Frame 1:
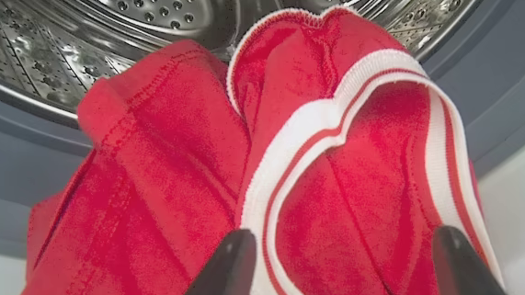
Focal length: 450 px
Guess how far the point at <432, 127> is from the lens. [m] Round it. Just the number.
0.13
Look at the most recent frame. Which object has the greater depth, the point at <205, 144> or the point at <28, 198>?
point at <28, 198>
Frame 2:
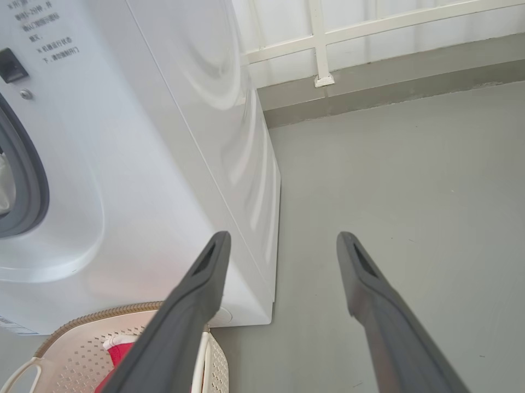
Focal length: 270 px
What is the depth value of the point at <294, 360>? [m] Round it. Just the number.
0.41
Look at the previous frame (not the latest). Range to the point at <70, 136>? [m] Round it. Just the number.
0.25
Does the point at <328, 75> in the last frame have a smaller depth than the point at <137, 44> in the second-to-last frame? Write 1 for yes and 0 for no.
0
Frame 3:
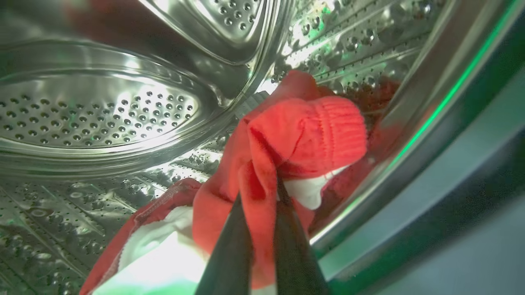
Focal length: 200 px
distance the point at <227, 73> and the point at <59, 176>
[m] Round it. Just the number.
0.31
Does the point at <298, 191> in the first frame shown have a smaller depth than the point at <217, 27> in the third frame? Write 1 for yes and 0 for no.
1
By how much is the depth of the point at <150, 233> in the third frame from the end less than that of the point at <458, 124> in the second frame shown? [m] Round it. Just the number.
0.62
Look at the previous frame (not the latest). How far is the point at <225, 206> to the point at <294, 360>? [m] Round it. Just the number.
0.28
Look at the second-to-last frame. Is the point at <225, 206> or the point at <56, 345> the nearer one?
point at <225, 206>
